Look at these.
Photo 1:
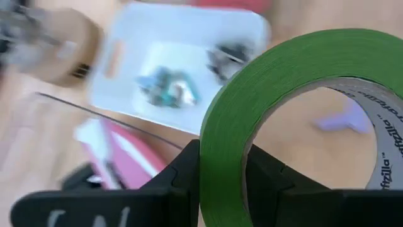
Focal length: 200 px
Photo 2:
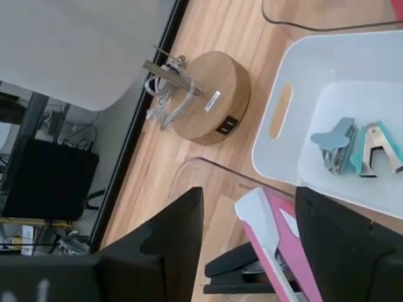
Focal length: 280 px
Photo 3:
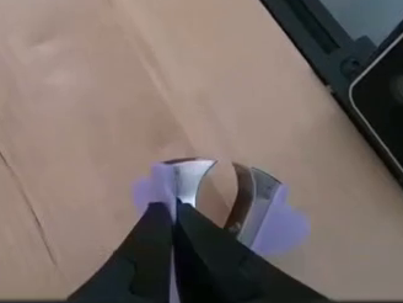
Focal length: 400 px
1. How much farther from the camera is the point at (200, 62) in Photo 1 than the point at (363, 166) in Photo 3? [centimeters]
15.8 cm
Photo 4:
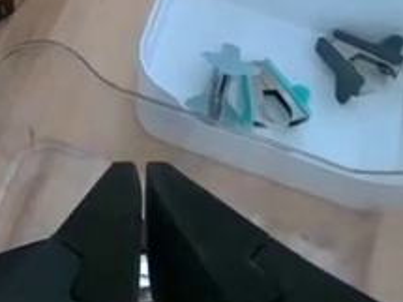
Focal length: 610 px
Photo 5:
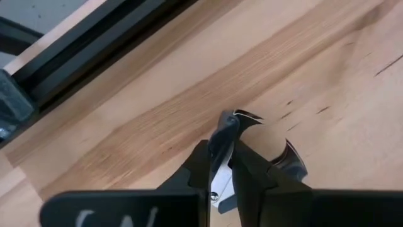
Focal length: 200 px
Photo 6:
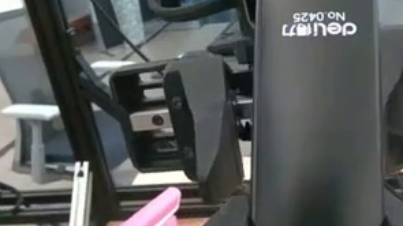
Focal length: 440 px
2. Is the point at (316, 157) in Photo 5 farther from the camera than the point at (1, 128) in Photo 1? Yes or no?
no
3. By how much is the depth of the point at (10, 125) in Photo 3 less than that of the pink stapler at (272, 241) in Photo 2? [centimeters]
11.7 cm
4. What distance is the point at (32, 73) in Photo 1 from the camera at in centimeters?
36.6 cm
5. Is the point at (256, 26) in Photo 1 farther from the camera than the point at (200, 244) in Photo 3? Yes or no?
yes
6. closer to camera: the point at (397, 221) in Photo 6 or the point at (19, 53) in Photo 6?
the point at (397, 221) in Photo 6
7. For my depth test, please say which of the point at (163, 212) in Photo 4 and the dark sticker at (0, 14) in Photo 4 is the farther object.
the dark sticker at (0, 14) in Photo 4
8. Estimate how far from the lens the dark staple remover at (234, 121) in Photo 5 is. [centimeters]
11.3 cm
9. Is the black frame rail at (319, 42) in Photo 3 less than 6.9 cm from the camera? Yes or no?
no
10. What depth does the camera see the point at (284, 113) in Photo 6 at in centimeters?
9.7 cm
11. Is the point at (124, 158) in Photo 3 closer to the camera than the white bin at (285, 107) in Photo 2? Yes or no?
yes
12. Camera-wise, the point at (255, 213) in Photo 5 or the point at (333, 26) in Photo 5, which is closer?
the point at (255, 213) in Photo 5
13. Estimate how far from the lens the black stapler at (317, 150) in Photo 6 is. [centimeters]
9.2 cm
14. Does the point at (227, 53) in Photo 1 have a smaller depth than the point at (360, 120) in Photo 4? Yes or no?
yes
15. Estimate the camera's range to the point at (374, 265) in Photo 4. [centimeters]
43.0 cm
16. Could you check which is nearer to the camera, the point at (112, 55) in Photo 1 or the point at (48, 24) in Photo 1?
the point at (112, 55) in Photo 1
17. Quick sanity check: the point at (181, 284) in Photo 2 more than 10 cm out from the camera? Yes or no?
no
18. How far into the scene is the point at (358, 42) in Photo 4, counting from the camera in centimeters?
46.7 cm
